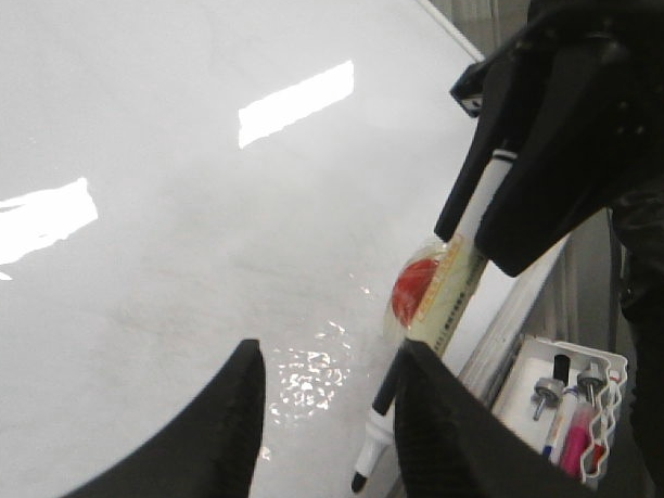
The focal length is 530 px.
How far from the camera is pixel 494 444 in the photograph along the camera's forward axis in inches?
3.00

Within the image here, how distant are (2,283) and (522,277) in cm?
36.0

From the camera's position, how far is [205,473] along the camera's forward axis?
83mm

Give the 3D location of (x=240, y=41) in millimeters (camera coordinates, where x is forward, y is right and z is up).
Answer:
(415, -72, 163)

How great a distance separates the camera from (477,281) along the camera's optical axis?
194 mm

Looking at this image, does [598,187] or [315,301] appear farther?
[315,301]

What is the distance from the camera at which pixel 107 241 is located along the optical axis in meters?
0.267

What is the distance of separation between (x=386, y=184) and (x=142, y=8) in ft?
0.712

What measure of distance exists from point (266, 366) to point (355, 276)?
0.302ft

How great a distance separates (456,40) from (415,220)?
1.097 ft

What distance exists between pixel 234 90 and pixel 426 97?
8.71 inches

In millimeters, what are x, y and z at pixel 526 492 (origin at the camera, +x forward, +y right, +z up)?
(65, 23, -29)

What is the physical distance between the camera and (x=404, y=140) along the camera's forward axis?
46.0 cm

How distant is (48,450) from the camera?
0.209 m

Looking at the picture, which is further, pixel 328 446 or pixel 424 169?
pixel 424 169

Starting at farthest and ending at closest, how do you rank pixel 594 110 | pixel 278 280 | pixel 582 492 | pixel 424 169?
pixel 424 169 → pixel 278 280 → pixel 594 110 → pixel 582 492

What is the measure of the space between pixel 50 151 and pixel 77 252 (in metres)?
0.062

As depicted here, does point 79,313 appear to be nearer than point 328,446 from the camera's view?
Yes

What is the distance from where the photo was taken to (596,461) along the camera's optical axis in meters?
0.483

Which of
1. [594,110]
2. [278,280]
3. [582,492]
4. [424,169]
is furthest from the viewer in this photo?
[424,169]

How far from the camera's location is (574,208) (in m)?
0.189

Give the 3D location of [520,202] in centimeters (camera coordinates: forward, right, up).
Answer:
(18.3, 6.4, 1.6)

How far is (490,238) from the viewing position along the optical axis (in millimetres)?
186
